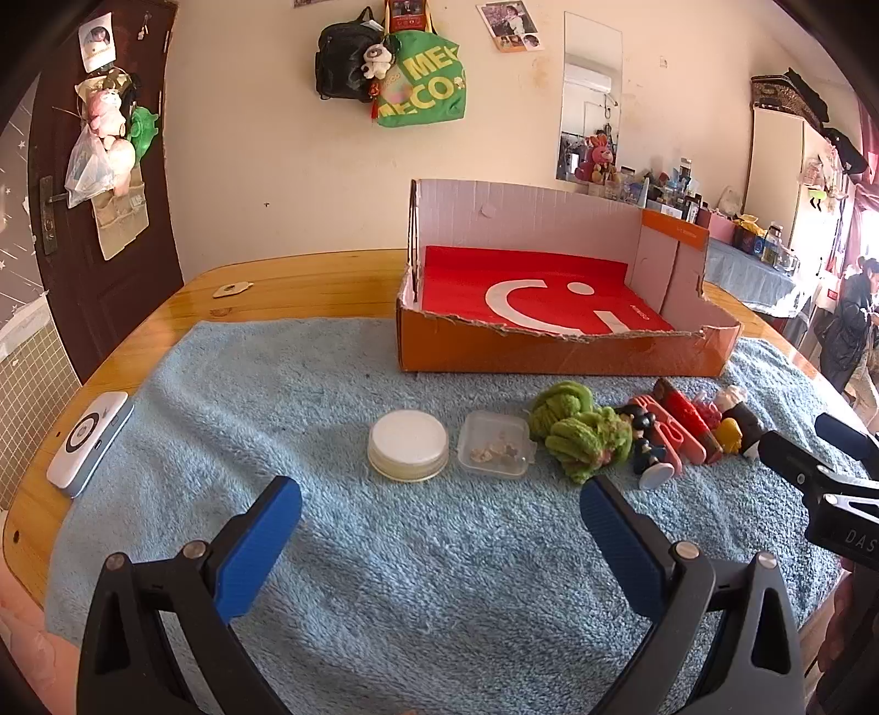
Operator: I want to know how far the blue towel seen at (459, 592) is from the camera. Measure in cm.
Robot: 10.6 centimetres
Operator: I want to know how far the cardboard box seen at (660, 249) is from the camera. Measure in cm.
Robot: 29.2 centimetres
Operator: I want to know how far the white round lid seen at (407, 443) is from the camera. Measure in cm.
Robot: 15.1 centimetres
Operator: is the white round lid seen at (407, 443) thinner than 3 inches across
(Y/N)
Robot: Y
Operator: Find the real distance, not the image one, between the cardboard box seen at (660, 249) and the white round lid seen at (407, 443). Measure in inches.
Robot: 13.3 inches
